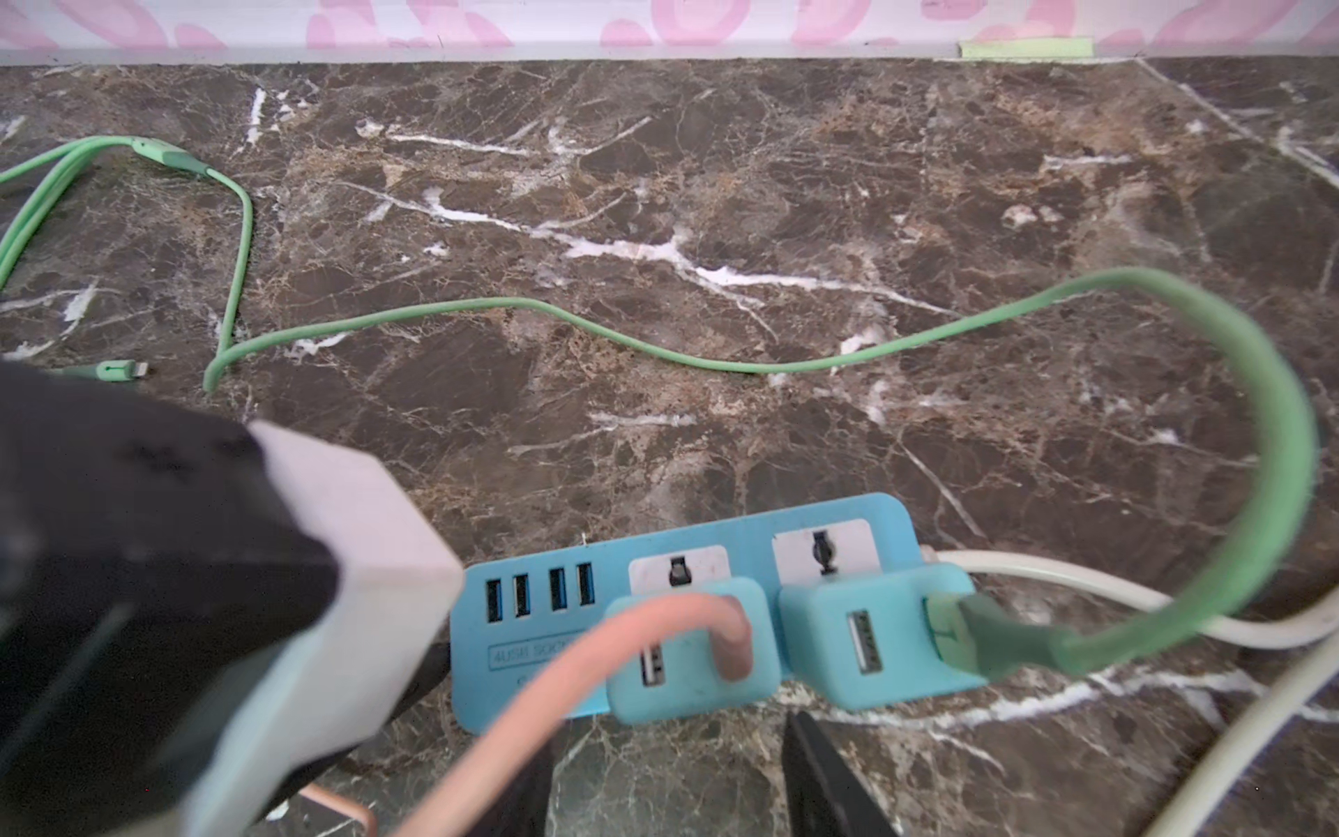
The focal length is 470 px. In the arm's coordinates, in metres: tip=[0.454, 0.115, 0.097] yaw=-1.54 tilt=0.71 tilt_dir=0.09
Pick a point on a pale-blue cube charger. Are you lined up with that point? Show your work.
Pale-blue cube charger: at (689, 653)
Spot straight below the gripper: (669, 672)
Gap right in the picture: about 0.005 m
Gap up in the picture: about 0.004 m
Picture right, in the arm's axes = (cos(yaw), sin(yaw)) = (cos(-1.54), sin(-1.54)) = (0.031, -1.000)
Picture up, in the arm's axes = (-sin(yaw), cos(yaw)) = (1.000, 0.031)
Move = gap right * picture right + gap up * picture up = 0.005 * (0.031, -1.000) + 0.004 * (1.000, 0.031) = (0.004, -0.005) m
New position = tip + move = (0.454, 0.115) + (0.004, -0.005) = (0.458, 0.110) m
Distance to move = sqrt(0.004^2 + (-0.005)^2) = 0.006 m
Lined up (within 0.02 m)? 0.006 < 0.02, so yes
